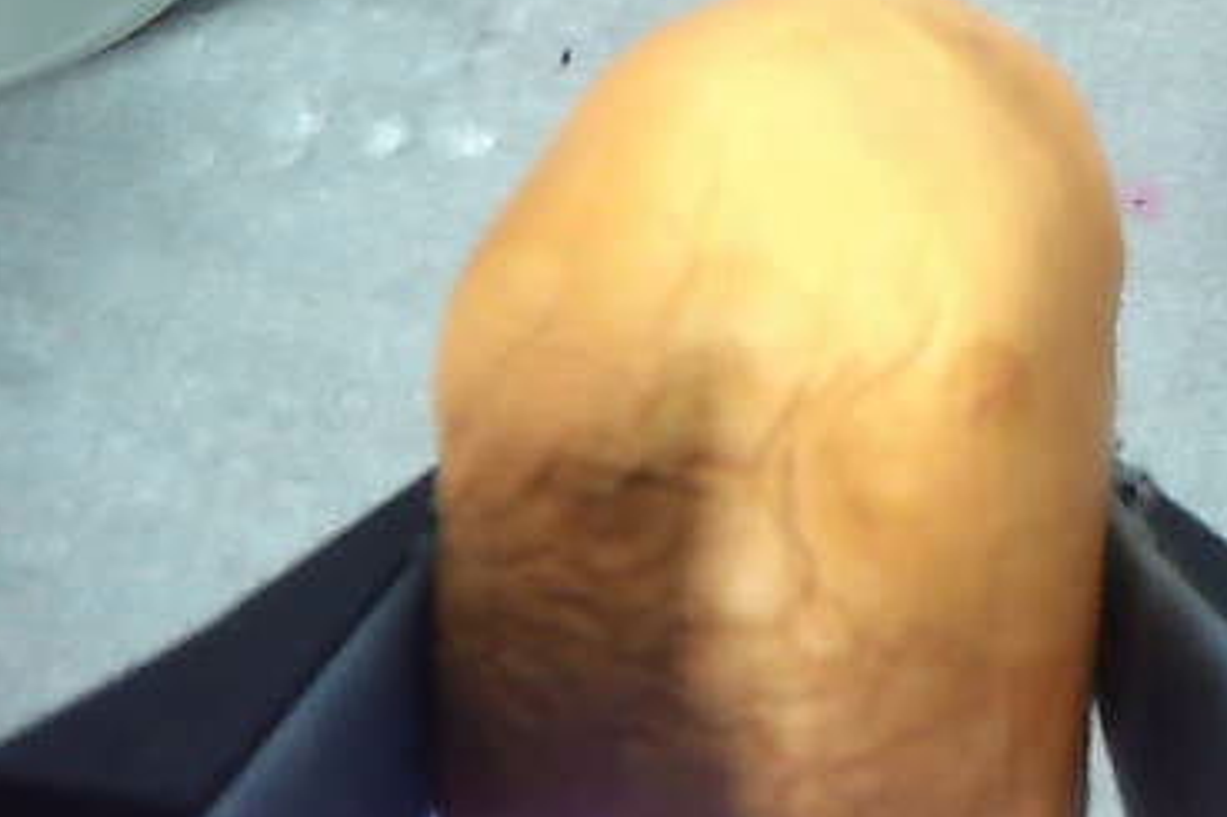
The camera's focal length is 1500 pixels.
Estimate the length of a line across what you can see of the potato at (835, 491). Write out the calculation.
True span ≈ 4.7 cm
Opposite edges: (438, 491), (1105, 491)
Span in the image = 1105 − 438 = 667 px
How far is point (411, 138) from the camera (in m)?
0.418
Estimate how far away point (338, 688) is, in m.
0.093
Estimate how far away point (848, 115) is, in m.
0.099
